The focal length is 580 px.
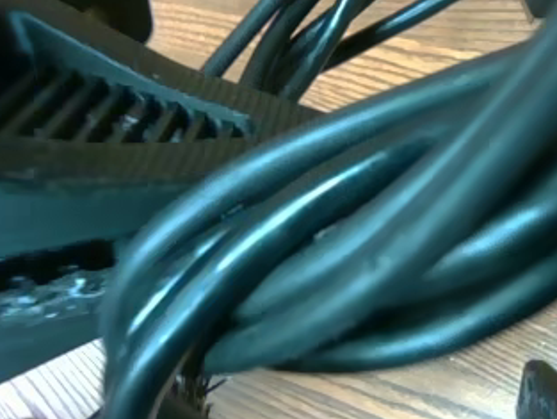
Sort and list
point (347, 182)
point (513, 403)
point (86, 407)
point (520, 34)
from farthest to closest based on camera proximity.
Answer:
point (86, 407), point (520, 34), point (513, 403), point (347, 182)

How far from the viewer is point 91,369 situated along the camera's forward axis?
1.594 feet

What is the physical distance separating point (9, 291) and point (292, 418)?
29.5cm

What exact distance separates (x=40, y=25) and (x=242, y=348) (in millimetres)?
68

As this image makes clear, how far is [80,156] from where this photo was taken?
0.076 m

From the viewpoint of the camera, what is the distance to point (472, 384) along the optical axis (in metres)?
0.284

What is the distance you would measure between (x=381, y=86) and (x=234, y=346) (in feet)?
1.020

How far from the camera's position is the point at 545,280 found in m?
0.050

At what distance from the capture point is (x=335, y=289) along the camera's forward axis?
0.175 ft

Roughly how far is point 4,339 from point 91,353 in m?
0.432

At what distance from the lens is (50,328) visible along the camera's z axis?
0.273 feet

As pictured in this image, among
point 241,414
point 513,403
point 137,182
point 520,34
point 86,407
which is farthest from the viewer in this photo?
point 86,407

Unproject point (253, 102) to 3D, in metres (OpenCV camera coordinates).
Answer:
(-0.004, -0.017, 0.092)

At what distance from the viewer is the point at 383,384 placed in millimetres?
317

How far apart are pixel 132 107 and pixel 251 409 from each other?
0.314m

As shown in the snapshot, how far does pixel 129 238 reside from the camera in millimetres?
79

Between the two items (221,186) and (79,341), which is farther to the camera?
(79,341)

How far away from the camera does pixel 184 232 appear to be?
2.47 inches

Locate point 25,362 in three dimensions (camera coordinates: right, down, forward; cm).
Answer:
(-3.4, 2.1, 8.7)

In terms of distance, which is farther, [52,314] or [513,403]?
[513,403]

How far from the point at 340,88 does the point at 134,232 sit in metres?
0.311

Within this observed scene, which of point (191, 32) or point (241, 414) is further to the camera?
point (191, 32)

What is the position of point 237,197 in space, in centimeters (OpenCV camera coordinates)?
(-0.4, -0.1, 6.0)
